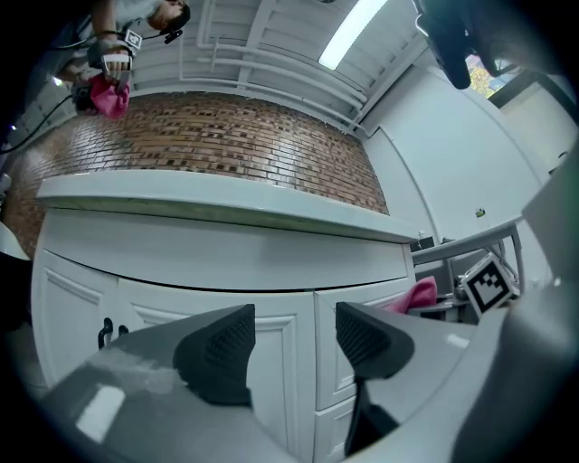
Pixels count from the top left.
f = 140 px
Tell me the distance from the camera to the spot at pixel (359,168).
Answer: 127.1 centimeters
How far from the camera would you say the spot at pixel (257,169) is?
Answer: 82.0 centimeters
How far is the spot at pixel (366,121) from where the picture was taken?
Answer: 148.4 centimeters
